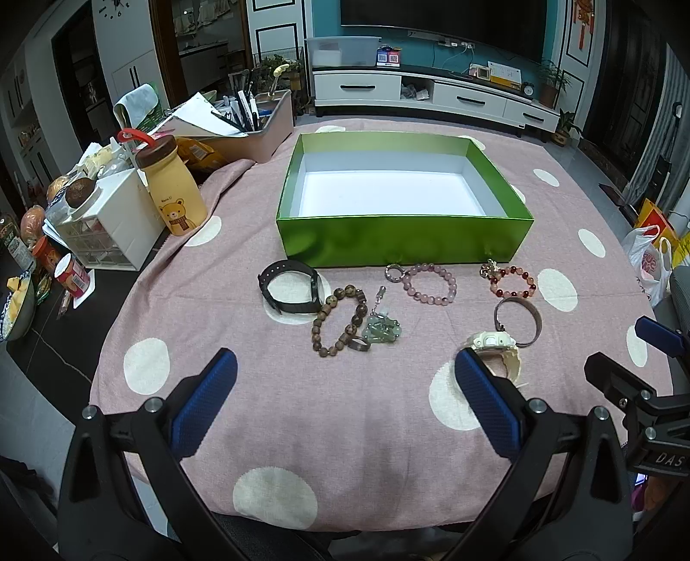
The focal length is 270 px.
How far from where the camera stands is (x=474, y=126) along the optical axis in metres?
1.657

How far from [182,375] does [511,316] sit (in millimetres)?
351

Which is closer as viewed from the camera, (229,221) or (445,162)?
(229,221)

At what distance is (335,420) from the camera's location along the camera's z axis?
0.642ft

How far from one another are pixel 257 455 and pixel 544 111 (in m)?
2.556

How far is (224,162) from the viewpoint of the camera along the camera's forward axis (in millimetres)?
425

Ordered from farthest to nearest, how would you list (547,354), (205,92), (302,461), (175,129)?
(205,92), (175,129), (547,354), (302,461)

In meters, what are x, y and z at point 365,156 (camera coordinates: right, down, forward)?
(0.032, -0.185, 0.390)

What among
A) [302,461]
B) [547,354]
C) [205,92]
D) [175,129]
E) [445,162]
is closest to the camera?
[302,461]

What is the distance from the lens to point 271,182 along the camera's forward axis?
1.322 feet

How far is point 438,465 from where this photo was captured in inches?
6.54

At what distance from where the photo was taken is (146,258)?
31.7cm

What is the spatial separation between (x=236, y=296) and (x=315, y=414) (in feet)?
0.494

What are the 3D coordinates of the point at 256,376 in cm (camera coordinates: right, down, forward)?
(-8.0, 9.3, 21.8)

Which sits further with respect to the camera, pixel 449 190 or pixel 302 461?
pixel 449 190

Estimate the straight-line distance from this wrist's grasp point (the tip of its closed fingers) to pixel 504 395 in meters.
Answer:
0.081

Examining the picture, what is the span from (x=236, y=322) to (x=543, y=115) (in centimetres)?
248.7

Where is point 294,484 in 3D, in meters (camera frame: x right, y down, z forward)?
(-0.040, 0.169, 0.160)

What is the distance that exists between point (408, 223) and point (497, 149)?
1.509 ft

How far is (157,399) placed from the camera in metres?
0.063

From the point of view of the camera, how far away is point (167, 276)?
0.290 m

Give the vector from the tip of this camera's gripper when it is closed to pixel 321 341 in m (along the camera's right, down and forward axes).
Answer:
(-0.022, 0.028, 0.110)

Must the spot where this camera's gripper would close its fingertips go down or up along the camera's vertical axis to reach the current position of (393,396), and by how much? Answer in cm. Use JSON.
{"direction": "down", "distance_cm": 7.0}

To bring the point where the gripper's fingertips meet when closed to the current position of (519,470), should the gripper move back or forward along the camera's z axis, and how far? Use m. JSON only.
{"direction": "back", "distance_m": 0.091}

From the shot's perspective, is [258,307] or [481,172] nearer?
[258,307]

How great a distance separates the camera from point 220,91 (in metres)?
2.668

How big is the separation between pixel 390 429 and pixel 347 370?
0.065 meters
